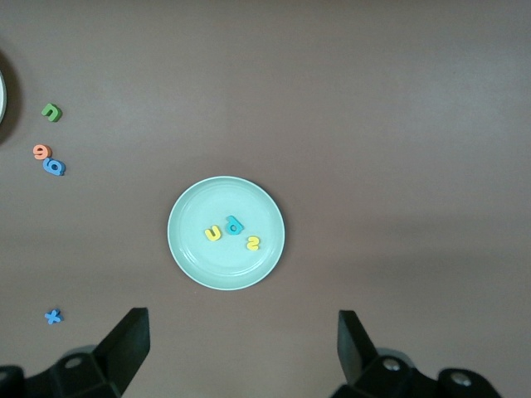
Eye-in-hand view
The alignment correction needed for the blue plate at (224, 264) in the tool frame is 62 millimetres left and 102 millimetres down.
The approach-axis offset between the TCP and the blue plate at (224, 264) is 399 millimetres.
